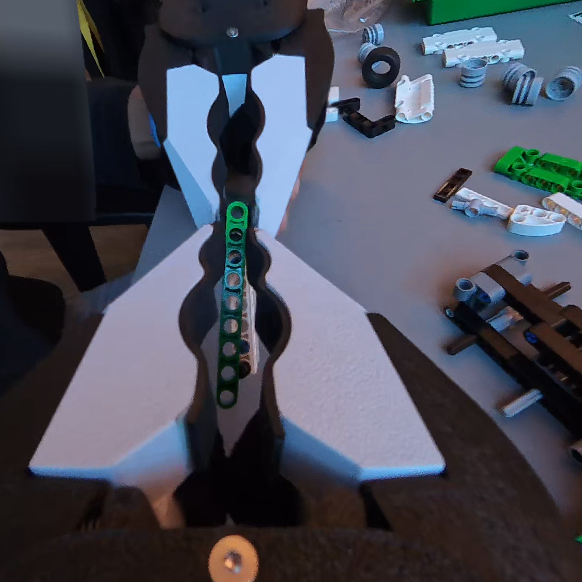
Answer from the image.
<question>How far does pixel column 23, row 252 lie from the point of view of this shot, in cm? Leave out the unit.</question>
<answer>135.4</answer>
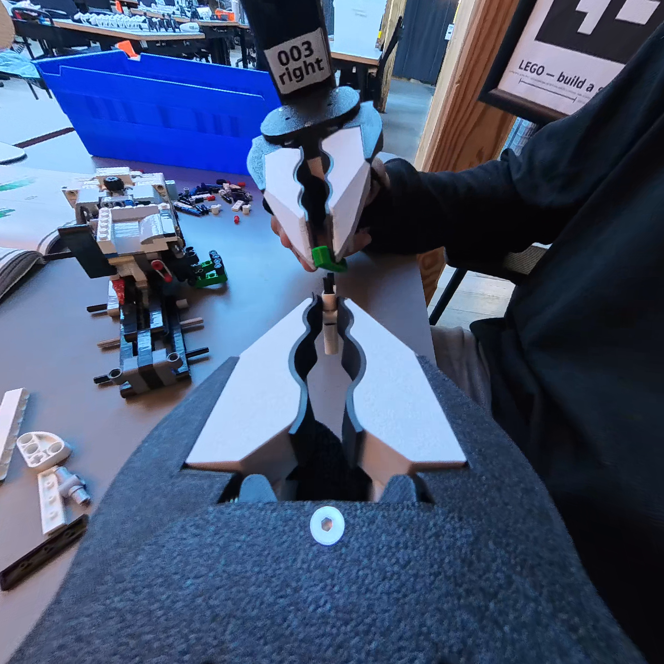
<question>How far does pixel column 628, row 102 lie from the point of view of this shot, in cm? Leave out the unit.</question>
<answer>24.9</answer>
